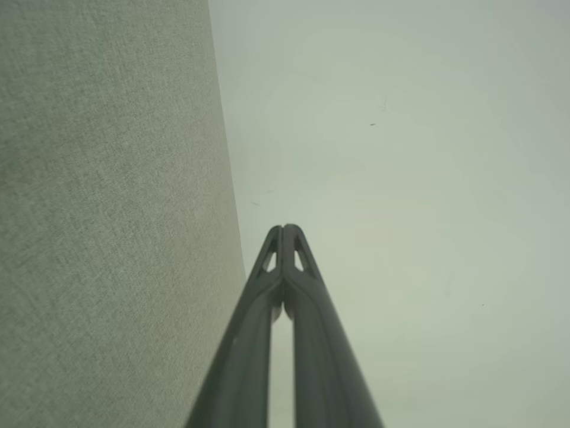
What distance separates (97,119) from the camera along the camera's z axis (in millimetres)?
170

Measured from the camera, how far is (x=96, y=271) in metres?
0.167

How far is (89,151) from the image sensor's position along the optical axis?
16.5 centimetres

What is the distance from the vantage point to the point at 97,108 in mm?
169

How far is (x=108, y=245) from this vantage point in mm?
176

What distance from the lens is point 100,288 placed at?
0.555 ft

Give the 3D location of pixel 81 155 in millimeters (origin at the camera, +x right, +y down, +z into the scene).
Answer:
(-114, -33, 159)

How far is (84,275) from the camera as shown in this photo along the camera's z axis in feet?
0.523

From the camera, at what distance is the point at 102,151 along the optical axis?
0.174 metres

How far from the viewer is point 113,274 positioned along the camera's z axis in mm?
179

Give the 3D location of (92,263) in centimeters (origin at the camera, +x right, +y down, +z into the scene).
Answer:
(-11.3, 2.9, 16.5)
